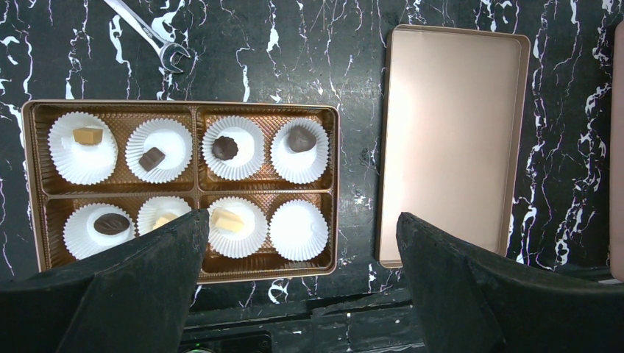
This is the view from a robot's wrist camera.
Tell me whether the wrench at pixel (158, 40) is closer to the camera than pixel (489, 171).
Yes.

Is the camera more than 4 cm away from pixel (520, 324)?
Yes.

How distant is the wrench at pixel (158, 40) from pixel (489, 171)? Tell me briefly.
They're about 47.2 cm apart.

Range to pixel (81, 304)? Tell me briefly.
Approximately 6.6 cm.

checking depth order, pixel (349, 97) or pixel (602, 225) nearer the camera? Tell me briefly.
Closer: pixel (349, 97)

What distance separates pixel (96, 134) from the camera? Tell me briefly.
I'd say 34.9 cm.

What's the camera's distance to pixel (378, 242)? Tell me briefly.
Roughly 44.1 cm from the viewpoint.

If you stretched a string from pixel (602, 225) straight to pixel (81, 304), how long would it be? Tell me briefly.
~68.7 cm

